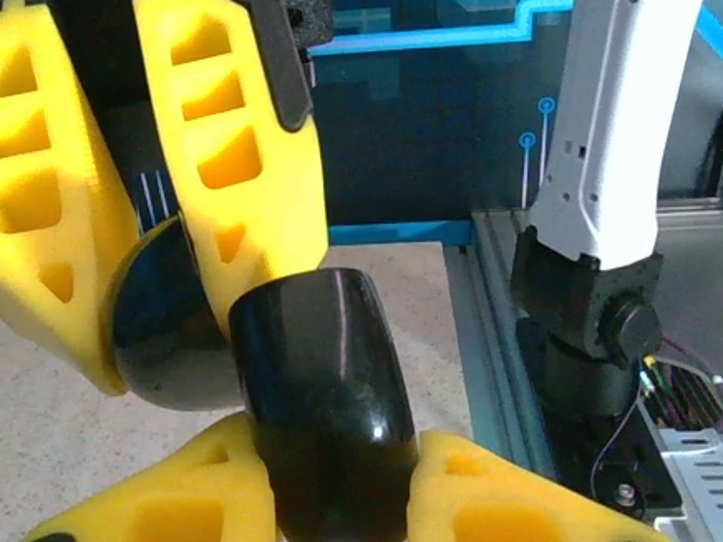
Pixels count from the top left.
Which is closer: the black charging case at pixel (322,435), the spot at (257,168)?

The black charging case at pixel (322,435)

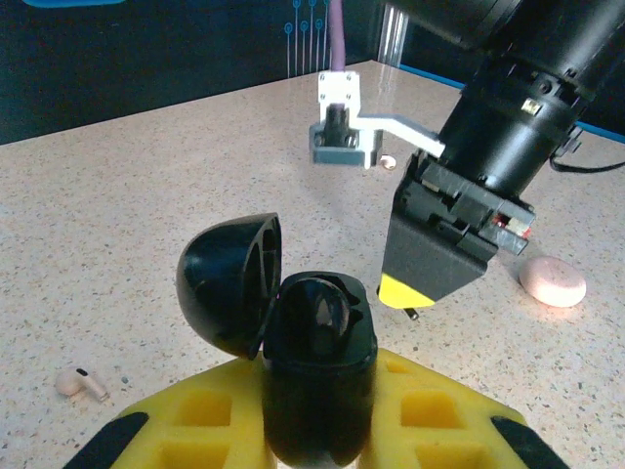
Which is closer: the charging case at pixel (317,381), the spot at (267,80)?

The charging case at pixel (317,381)

